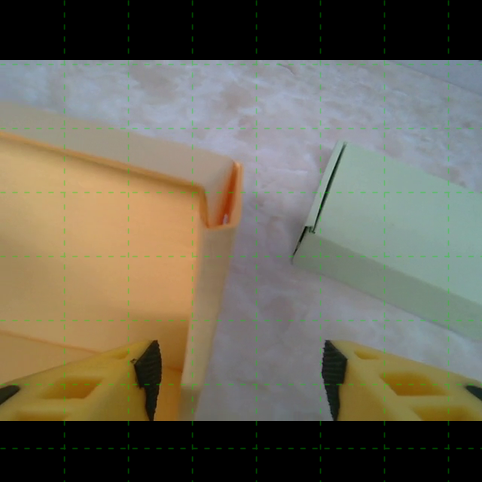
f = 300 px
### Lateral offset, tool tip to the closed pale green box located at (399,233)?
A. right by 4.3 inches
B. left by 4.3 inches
A

